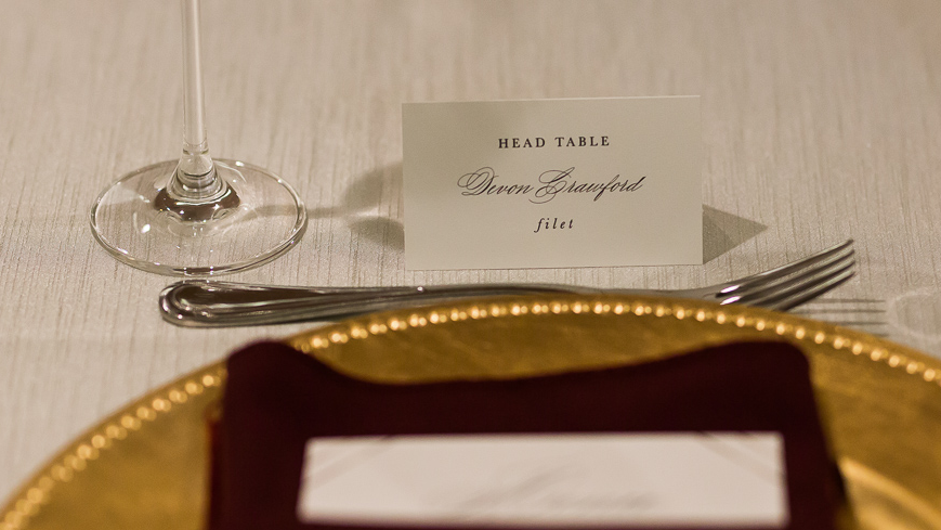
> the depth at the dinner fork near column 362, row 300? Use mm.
715 millimetres.
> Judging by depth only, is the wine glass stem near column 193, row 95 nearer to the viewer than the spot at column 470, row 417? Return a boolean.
false
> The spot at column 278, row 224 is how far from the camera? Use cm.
Somewhere near 76.7 centimetres.
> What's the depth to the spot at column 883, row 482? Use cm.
Roughly 62.4 centimetres.
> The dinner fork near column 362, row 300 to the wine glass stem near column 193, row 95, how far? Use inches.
I get 3.4 inches.
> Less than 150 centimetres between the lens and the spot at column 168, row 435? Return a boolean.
true
